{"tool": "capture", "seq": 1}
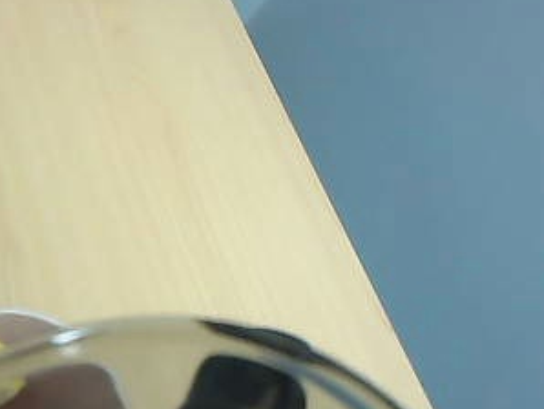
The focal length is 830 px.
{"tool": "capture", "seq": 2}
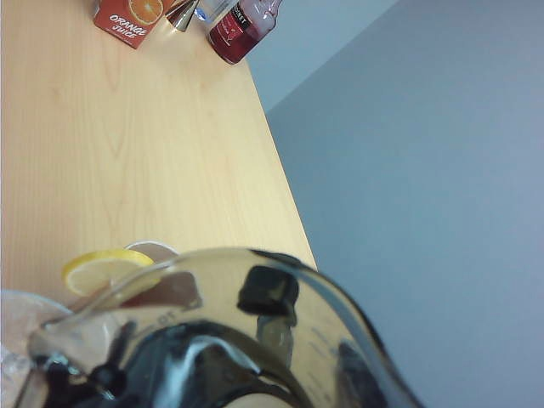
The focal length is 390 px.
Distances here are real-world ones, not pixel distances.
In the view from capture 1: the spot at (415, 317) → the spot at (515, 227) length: 0.31 metres.
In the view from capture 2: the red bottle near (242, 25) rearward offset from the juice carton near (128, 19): 0.26 metres.
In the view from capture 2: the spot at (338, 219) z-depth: 1.88 metres.
